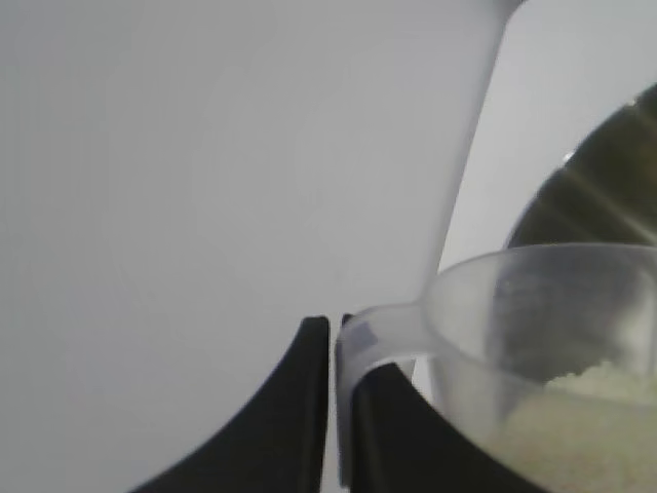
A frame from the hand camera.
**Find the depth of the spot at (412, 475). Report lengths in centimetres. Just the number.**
6.4

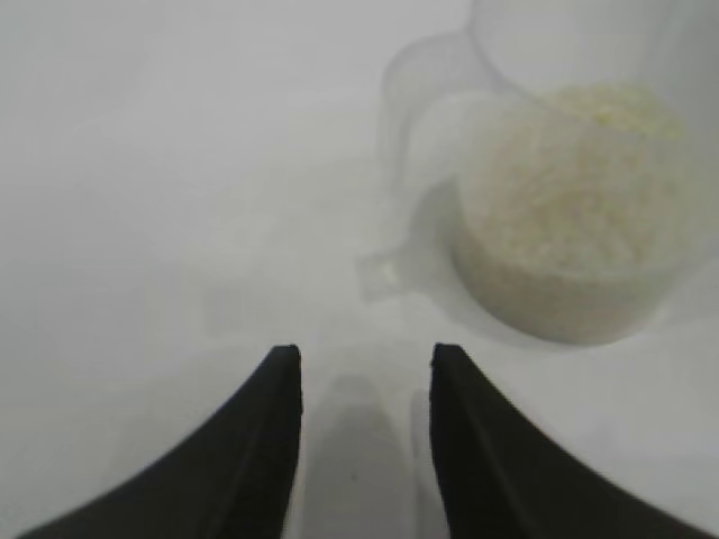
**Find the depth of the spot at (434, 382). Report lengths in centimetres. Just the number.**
11.6

